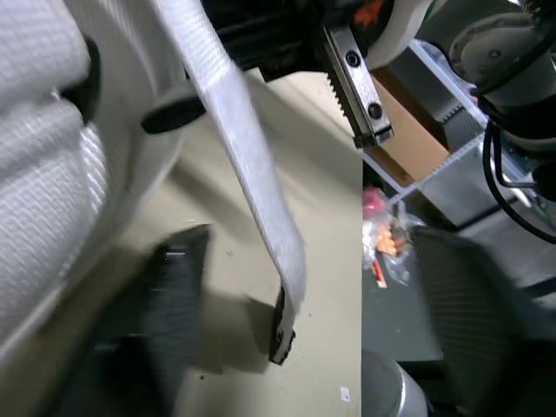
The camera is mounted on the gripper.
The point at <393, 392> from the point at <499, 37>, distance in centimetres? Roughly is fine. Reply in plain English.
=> From the point at <393, 392> to the point at <499, 37> it is 28 centimetres.
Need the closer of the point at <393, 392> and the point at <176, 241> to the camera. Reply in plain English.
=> Between the point at <393, 392> and the point at <176, 241>, the one more in the foreground is the point at <176, 241>.
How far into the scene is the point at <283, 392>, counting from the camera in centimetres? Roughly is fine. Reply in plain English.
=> As far as I can tell, the point at <283, 392> is 11 centimetres from the camera.
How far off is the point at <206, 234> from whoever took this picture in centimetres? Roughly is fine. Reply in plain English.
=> Seen from the camera, the point at <206, 234> lies at a depth of 9 centimetres.
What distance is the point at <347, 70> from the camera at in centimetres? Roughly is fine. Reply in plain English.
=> Along the camera's viewing axis, the point at <347, 70> is 12 centimetres out.
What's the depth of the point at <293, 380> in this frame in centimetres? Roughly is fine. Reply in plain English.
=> The point at <293, 380> appears at a camera distance of 12 centimetres.
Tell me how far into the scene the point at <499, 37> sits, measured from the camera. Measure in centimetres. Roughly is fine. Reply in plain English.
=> The distance between the camera and the point at <499, 37> comes out to 20 centimetres.
